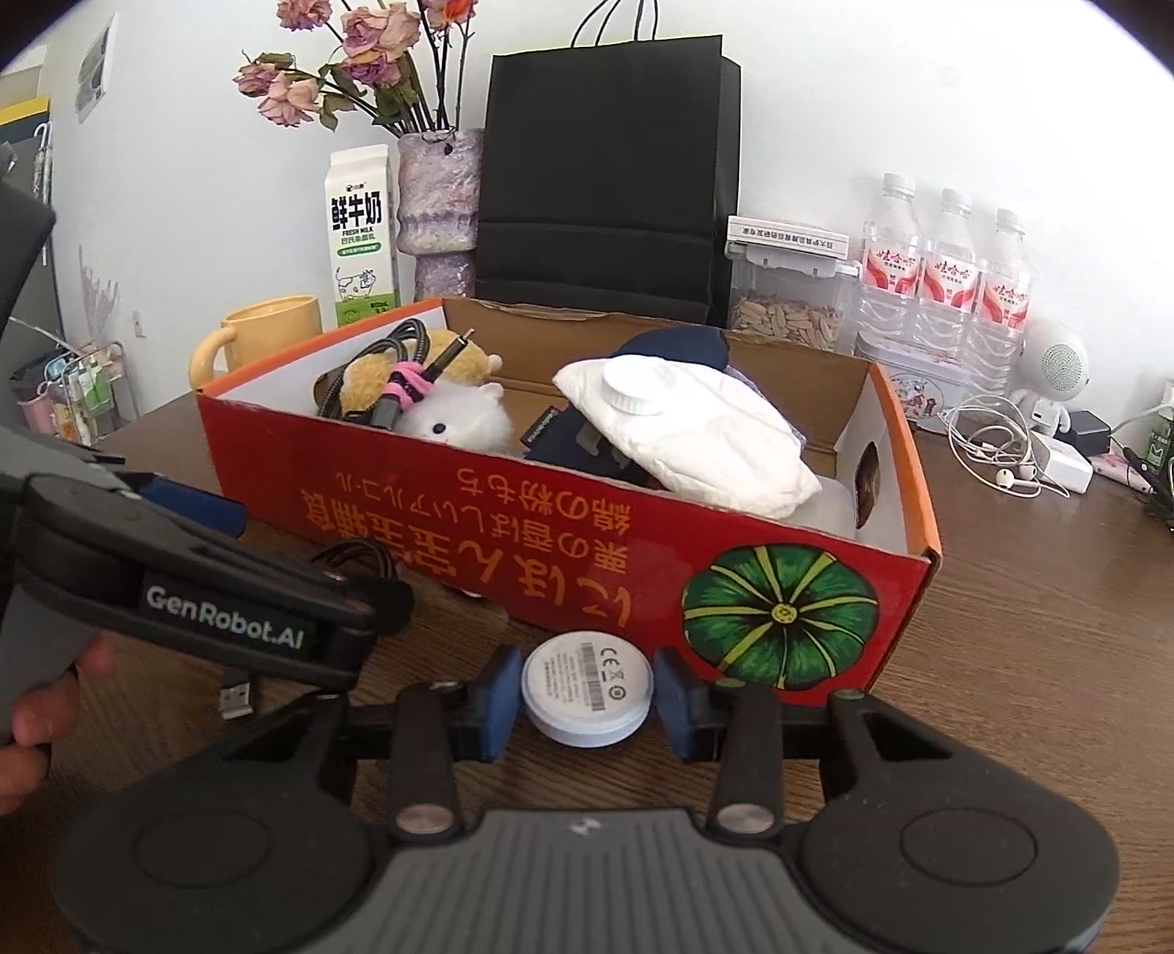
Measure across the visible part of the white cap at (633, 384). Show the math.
Actual span ≈ 2.9 cm
Edges: (602, 381), (671, 388)
Span in pixels = √((671 − 602)² + (388 − 381)²) = 69 px
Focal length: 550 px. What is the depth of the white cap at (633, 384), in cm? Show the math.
Depth = focal length × actual span ÷ span in pixels = 550 × 2.9 ÷ 69 = 23.1 cm
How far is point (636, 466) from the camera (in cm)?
22.1
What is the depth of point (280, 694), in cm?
16.5
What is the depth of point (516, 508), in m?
0.169
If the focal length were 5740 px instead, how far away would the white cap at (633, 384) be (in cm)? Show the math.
Depth = focal length × actual span ÷ span in pixels = 5740 × 2.9 ÷ 69 = 241.2 cm
